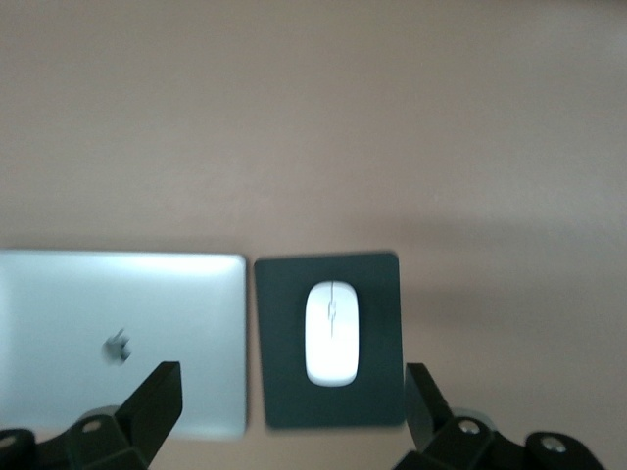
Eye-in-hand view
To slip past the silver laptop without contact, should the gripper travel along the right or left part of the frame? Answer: right
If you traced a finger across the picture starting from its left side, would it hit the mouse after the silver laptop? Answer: yes
